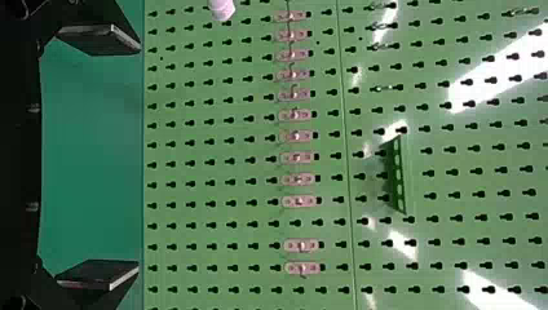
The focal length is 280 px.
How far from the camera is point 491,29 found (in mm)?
620

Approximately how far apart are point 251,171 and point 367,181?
0.266m

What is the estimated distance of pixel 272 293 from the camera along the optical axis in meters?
0.630

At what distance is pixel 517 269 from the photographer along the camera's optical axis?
57.5 cm

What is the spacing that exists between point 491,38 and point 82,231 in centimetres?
94.5

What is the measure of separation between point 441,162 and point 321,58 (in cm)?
35.8

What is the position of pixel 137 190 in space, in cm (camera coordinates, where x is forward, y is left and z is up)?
(67.3, 33.3, -8.0)

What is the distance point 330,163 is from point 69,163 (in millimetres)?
512

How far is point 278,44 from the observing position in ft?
2.223

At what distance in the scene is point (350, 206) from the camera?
0.626m

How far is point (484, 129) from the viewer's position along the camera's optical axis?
605mm

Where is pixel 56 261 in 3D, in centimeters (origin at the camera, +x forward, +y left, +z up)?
(45.6, 36.2, -17.2)

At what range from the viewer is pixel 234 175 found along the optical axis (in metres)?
0.664

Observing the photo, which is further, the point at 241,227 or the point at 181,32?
the point at 181,32

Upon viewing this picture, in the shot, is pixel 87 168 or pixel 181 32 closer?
pixel 87 168

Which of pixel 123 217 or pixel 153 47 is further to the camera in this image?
pixel 153 47

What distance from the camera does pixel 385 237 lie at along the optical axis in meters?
0.611
